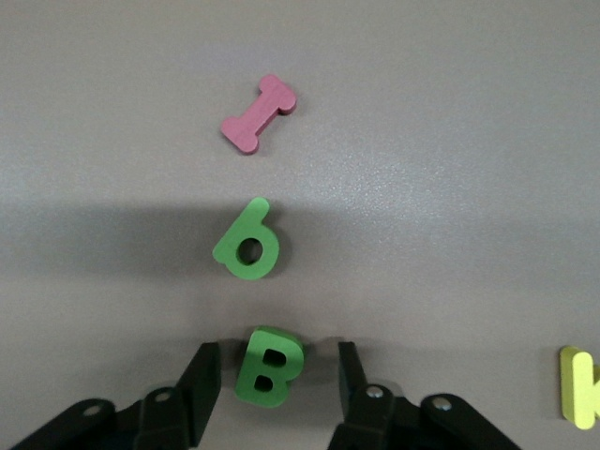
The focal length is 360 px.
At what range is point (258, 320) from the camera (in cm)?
15.7

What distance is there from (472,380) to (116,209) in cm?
17.2

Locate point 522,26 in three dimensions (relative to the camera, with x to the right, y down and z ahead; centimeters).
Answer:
(9.6, -8.7, 15.7)

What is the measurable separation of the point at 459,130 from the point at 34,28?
0.19 meters

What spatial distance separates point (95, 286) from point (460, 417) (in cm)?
14.6

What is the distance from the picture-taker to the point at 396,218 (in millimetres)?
158

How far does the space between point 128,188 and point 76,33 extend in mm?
69

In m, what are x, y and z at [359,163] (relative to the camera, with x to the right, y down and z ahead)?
(0.025, -0.027, 0.157)

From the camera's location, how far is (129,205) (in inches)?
6.08

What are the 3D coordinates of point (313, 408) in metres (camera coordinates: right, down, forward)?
(0.005, 0.080, 0.159)

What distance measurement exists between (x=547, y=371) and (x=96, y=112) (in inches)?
8.97

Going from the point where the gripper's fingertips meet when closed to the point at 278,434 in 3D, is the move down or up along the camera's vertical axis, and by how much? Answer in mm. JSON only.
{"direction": "down", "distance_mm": 32}

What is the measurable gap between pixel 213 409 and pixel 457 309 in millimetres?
116

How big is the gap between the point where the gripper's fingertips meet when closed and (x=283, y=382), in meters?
0.01

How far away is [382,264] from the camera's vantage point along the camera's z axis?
158 millimetres

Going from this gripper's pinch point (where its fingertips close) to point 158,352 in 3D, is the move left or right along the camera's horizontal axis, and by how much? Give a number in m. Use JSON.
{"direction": "left", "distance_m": 0.051}

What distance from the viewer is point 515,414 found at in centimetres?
16.1

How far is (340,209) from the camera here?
157 millimetres

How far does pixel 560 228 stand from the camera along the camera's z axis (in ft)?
0.52

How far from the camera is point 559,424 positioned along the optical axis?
161 mm

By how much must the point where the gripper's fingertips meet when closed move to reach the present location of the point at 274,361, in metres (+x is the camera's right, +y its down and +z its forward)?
(-0.001, -0.002, -0.009)

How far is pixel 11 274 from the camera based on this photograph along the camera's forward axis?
6.05 inches
